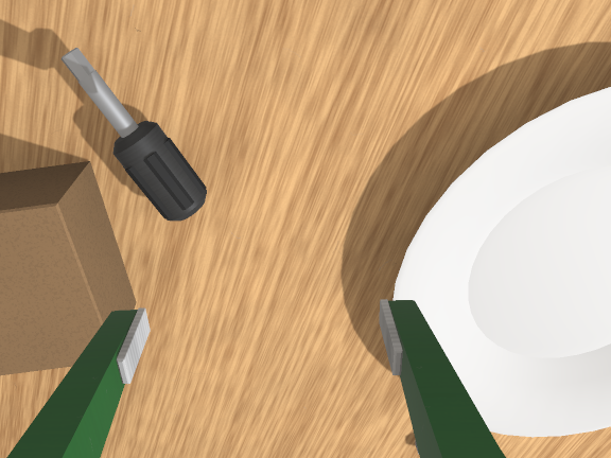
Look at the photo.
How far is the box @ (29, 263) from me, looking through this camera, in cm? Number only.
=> 18.6
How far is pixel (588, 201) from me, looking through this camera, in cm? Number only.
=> 24.2
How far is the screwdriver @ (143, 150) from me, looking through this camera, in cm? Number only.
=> 19.1
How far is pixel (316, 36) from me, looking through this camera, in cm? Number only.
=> 19.8
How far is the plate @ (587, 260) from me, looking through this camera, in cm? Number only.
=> 25.9
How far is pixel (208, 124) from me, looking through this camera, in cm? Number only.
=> 21.0
